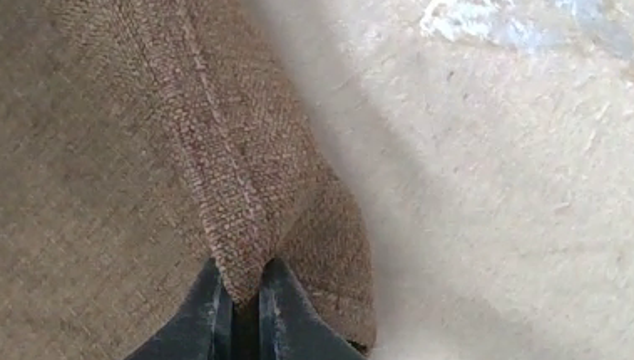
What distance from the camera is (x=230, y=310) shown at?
0.112 metres

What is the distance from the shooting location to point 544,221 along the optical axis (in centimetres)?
18.1

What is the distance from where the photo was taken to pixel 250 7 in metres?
0.198

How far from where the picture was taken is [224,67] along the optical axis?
0.144 metres

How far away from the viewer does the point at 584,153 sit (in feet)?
0.584

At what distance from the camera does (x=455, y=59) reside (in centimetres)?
18.4

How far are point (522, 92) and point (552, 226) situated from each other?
33 millimetres

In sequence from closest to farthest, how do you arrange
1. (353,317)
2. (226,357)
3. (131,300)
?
(226,357), (353,317), (131,300)

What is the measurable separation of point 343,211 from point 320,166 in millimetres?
19

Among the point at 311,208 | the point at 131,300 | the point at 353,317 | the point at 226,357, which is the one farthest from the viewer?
the point at 131,300

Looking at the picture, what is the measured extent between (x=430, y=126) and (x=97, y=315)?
107mm

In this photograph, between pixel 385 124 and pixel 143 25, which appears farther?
pixel 385 124

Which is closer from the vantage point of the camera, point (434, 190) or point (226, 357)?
point (226, 357)

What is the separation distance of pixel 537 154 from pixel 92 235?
0.395 feet

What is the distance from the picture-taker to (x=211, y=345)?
0.314 feet

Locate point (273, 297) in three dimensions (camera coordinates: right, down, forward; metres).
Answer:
(-0.007, 0.019, 0.116)

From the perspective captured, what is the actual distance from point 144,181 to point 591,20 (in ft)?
0.387

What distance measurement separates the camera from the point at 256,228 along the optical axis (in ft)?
0.428

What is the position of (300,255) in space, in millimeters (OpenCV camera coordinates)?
(-4, 15, 148)

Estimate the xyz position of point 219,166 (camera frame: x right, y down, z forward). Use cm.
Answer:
(-1.8, -0.2, 13.4)

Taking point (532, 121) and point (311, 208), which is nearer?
point (311, 208)

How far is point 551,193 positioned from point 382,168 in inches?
1.62

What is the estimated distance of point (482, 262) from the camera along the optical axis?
0.606 feet
